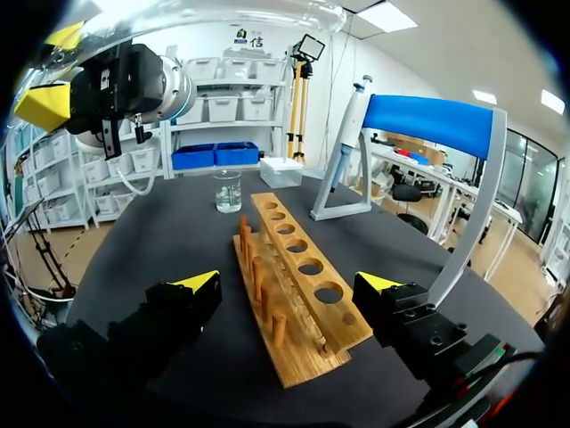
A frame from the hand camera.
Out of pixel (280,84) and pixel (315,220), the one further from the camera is pixel (280,84).
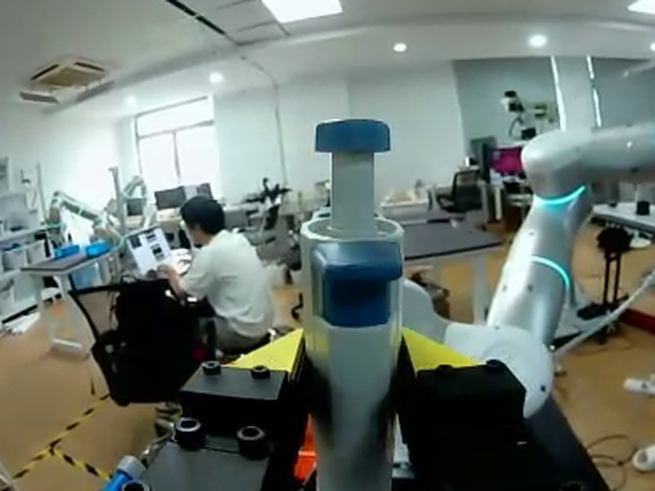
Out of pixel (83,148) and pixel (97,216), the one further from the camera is pixel (83,148).
